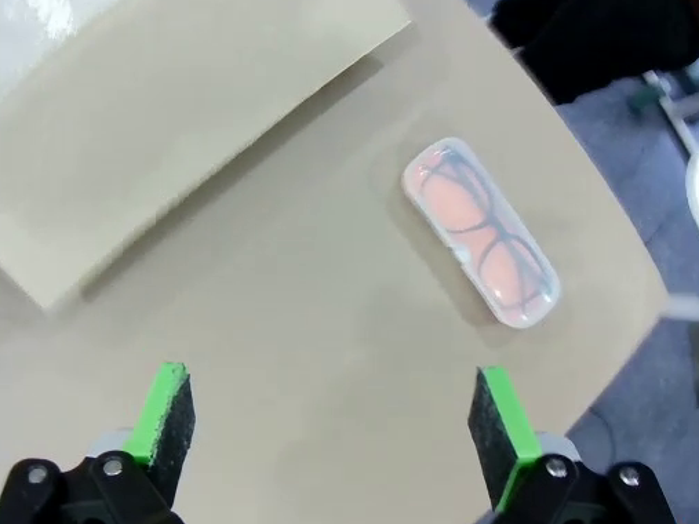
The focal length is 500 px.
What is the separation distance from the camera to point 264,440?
1.173 ft

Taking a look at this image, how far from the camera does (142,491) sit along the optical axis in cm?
8.2

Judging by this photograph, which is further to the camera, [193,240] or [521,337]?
[521,337]

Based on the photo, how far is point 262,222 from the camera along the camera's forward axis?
0.359m

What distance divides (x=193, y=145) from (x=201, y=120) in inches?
0.67

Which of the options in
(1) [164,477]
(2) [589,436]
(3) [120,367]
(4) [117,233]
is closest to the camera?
(1) [164,477]

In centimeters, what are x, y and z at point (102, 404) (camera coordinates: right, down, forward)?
(-18.6, 10.9, 33.2)

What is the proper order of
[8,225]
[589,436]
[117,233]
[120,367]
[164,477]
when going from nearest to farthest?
[164,477]
[8,225]
[117,233]
[120,367]
[589,436]

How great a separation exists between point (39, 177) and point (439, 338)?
12.23 inches

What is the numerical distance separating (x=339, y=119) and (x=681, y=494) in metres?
2.025

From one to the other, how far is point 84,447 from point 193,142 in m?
0.245

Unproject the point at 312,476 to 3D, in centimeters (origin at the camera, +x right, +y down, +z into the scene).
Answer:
(-2.9, 16.8, 36.5)

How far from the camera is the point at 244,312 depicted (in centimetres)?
35.6

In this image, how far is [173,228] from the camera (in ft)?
1.135

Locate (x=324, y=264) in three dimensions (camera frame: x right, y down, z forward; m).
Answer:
(-0.018, 0.002, 0.369)

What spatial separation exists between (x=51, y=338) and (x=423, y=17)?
40.0cm

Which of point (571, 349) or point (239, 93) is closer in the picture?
point (239, 93)

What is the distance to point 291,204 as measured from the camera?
0.364m

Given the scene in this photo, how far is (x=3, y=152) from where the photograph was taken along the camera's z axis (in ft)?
0.792

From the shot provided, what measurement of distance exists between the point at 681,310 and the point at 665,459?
3.704 feet

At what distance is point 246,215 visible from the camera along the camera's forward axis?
0.357 meters

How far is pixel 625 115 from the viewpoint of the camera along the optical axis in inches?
54.97
